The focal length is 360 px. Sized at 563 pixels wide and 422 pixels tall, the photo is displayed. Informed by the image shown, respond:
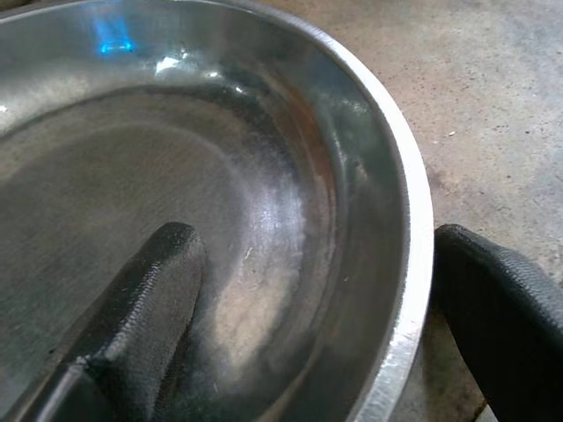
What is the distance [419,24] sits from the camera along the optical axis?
178 mm

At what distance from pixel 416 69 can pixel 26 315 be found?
17.1 cm

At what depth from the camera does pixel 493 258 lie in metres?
0.073

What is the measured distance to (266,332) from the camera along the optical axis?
0.302ft

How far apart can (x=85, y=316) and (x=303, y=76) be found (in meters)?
0.100

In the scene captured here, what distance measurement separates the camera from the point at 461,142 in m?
0.134

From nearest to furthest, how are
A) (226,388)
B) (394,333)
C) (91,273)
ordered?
(394,333)
(226,388)
(91,273)

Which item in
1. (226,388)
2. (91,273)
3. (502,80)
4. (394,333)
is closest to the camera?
(394,333)

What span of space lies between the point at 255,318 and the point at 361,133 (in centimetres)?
6.1

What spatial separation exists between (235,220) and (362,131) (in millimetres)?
48

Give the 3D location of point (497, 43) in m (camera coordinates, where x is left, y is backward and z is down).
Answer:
(-0.100, -0.167, -0.076)

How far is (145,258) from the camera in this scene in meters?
0.076

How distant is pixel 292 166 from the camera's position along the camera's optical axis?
123mm

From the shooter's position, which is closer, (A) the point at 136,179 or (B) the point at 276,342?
(B) the point at 276,342

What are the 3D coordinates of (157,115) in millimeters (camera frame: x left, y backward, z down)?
(50, -140, -36)

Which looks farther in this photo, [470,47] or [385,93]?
[470,47]

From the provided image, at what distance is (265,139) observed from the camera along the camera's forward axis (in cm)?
13.1

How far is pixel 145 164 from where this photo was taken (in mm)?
128

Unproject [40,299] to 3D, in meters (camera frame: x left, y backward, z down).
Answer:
(0.071, -0.103, 0.027)

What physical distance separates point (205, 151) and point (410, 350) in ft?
0.318

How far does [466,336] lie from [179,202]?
90 millimetres

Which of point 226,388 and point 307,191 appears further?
point 307,191

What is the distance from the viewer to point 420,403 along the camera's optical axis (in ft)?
0.277
